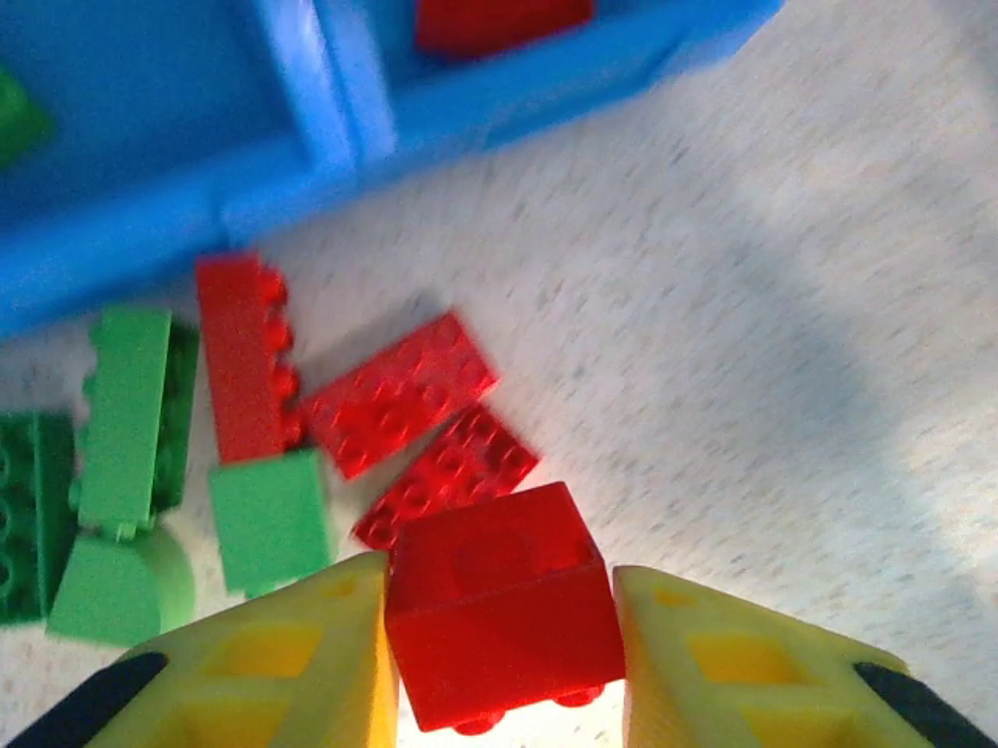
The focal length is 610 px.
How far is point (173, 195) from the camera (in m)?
0.162
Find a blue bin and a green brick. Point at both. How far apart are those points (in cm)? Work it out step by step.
Blue bin: at (215, 120), depth ≈ 21.6 cm
Green brick: at (268, 502), depth ≈ 18.5 cm
Offset in the image plane ≈ 13.4 cm
Depth offset = 21.6 − 18.5 = 3.1 cm
Straight-line distance = √(offset in the image plane² + depth offset²) = √(13.4² + 3.1²) = 13.8 cm
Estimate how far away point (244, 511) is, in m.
0.183
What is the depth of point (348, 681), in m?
0.064
